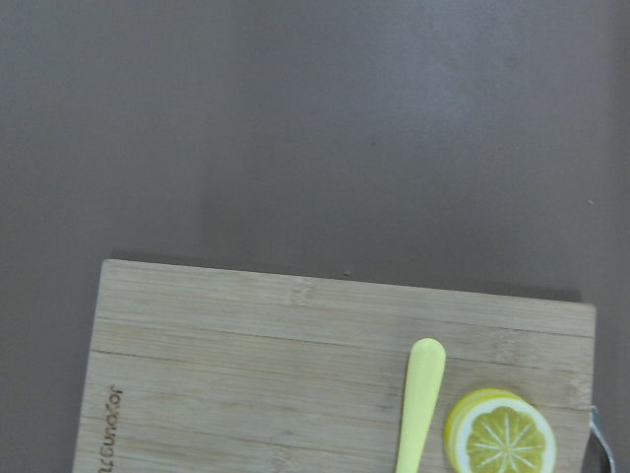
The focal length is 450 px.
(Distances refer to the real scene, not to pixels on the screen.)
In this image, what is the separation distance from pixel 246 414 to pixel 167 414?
0.055 metres

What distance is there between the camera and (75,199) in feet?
1.132

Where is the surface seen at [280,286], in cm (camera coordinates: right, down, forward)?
(-2.5, 3.5, 31.2)

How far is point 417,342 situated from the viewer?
29.0 centimetres

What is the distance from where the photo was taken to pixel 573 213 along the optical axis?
308mm

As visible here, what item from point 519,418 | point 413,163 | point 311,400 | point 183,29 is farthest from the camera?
point 183,29

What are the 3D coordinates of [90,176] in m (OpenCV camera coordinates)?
(-0.172, -0.044, 0.346)

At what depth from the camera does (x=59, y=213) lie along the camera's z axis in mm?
345

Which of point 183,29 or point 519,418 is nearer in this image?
point 519,418

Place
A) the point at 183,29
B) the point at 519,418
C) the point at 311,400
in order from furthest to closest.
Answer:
1. the point at 183,29
2. the point at 311,400
3. the point at 519,418

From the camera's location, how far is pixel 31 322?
0.338 metres

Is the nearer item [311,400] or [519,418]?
[519,418]

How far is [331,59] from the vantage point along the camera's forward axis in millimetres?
337

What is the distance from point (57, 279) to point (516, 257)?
1.084 ft

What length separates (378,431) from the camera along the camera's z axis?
293 millimetres

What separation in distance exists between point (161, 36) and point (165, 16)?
17 mm

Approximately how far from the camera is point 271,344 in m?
0.308

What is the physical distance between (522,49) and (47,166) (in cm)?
36.3

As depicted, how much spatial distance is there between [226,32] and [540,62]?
231 millimetres

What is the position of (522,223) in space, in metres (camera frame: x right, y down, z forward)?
(0.140, -0.008, 0.310)

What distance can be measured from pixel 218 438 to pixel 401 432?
0.122 m

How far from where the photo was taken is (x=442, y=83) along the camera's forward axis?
1.070ft
